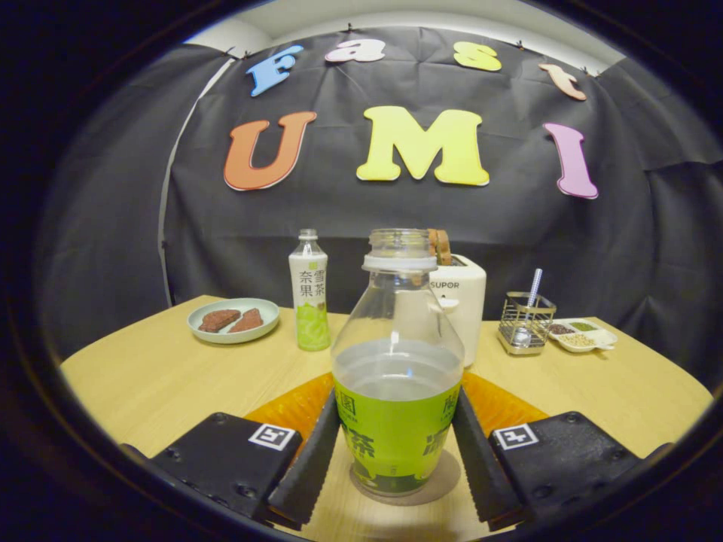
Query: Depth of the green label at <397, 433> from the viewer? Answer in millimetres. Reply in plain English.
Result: Seen from the camera, the green label at <397, 433> lies at a depth of 87mm.
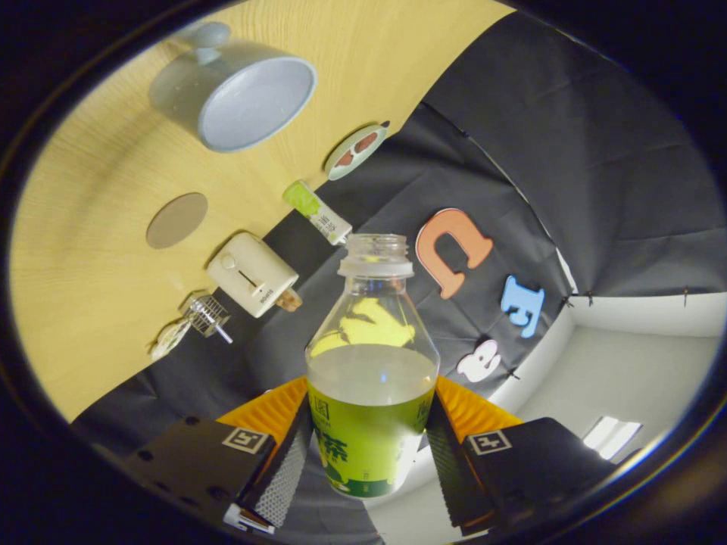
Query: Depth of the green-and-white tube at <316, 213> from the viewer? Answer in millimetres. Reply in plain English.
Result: Seen from the camera, the green-and-white tube at <316, 213> lies at a depth of 525mm.
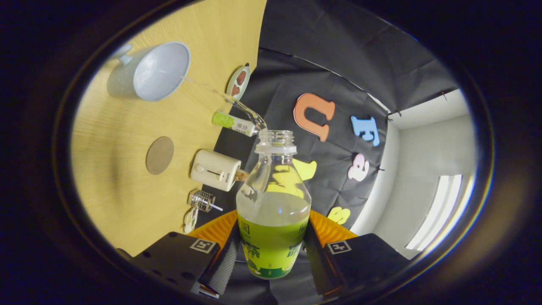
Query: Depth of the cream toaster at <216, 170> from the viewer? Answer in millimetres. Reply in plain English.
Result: Seen from the camera, the cream toaster at <216, 170> lies at a depth of 468mm.
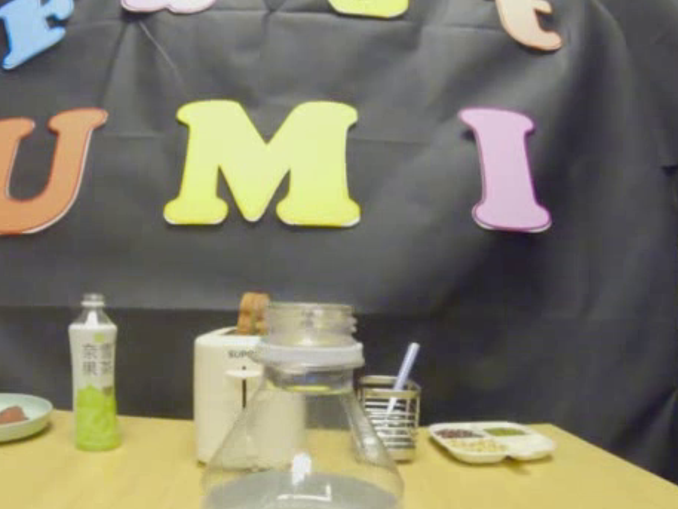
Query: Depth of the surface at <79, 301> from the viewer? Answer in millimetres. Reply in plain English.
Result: Seen from the camera, the surface at <79, 301> lies at a depth of 776mm.
